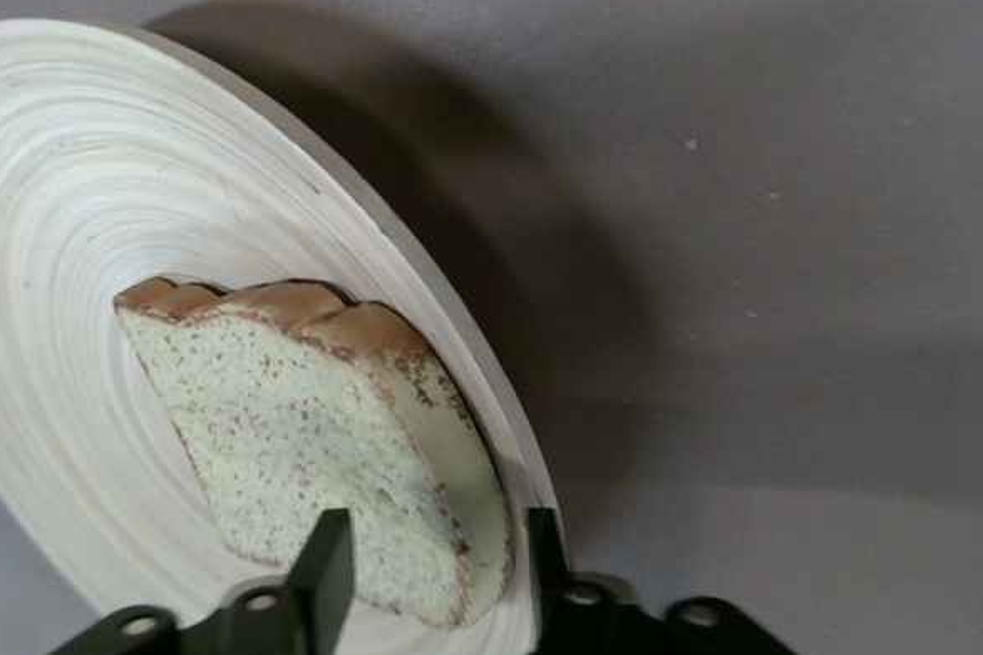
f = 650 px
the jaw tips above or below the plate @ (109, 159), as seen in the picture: below
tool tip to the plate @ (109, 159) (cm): 15.4
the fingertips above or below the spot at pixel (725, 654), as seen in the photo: above
